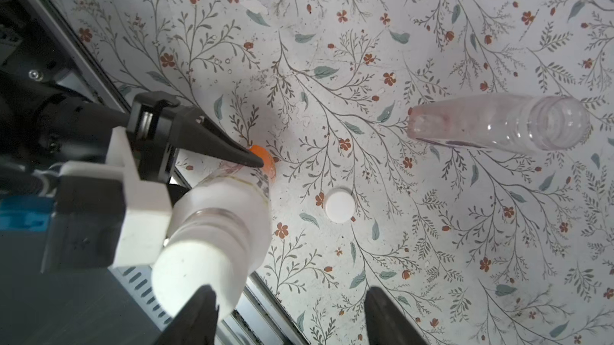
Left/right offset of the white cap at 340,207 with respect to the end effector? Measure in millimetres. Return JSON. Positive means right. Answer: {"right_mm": 61}
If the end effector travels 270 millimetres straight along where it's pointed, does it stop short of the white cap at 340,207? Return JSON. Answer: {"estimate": false}
